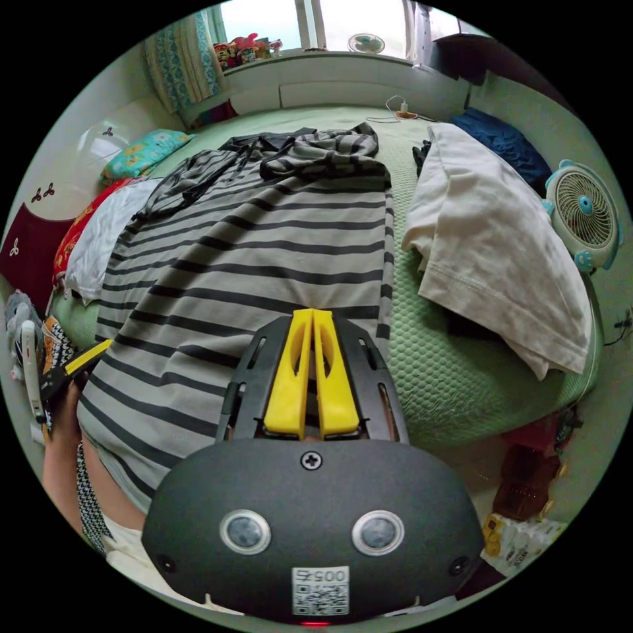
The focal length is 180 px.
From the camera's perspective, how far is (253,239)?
0.736 ft

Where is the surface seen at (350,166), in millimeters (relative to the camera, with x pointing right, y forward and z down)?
(48, 219, -234)

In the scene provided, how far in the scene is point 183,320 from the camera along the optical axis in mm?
187

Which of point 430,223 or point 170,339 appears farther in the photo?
point 170,339

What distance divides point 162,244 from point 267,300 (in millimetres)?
286

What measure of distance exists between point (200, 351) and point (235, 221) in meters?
0.178

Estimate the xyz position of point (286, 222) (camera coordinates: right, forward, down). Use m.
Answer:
(-0.044, 0.228, -0.134)

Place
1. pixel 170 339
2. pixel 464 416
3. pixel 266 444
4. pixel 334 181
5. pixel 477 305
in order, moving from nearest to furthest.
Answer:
pixel 266 444, pixel 477 305, pixel 464 416, pixel 170 339, pixel 334 181

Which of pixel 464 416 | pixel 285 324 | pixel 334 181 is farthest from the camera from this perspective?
pixel 334 181

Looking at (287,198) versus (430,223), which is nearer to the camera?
(430,223)

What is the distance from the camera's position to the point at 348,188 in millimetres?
238

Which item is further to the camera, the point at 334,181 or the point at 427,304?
the point at 334,181

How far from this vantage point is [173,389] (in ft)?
0.473

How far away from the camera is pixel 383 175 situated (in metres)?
0.216

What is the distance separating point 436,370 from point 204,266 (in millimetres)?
297

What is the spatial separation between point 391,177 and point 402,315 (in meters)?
0.251

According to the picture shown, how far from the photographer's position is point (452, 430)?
0.154 metres

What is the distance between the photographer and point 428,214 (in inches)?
5.85

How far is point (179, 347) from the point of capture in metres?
0.172

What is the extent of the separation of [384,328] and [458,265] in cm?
9.1

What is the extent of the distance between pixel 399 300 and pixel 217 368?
0.192 metres

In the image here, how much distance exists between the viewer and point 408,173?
246 millimetres

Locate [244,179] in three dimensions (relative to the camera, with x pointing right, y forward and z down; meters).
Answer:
(-0.153, 0.295, -0.292)
